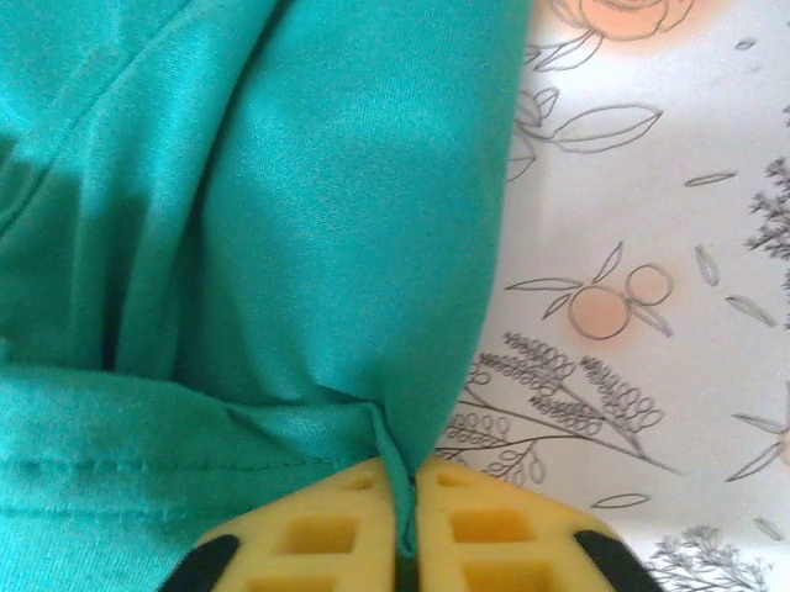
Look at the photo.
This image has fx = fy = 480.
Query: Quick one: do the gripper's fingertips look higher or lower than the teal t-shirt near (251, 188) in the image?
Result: Lower.
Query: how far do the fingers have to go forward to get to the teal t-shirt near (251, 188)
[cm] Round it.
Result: About 3 cm.
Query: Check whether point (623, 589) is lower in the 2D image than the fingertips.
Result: Yes.
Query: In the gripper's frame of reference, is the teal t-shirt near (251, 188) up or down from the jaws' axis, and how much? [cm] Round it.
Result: Up 5 cm.
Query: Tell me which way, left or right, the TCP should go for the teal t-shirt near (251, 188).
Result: Left.
